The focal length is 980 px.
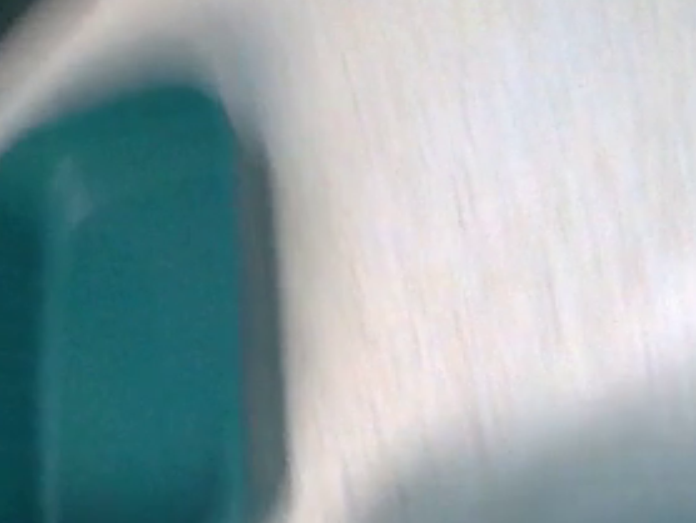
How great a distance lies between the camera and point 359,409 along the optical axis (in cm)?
42.6

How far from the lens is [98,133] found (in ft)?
1.653

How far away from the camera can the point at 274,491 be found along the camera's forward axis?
42.5cm

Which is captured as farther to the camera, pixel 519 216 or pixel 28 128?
pixel 28 128

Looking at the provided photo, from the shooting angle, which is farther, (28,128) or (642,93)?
(28,128)

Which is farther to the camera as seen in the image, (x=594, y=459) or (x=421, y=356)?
(x=421, y=356)

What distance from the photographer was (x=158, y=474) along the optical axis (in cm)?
45.4

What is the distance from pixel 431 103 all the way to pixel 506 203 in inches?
2.46

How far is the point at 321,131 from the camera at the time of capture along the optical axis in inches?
18.67

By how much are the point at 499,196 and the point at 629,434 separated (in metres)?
0.111

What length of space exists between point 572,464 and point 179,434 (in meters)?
0.177

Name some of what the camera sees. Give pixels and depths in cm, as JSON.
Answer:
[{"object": "teal containers", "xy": [106, 336], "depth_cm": 48.7}]

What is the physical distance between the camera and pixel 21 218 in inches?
20.10

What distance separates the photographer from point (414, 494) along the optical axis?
40.6 centimetres

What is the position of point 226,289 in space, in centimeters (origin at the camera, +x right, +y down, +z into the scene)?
(-5.8, 1.3, 46.0)

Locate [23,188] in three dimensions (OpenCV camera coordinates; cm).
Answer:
(-17.5, -3.9, 51.1)

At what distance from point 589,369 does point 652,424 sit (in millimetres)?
30

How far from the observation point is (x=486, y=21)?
453 millimetres
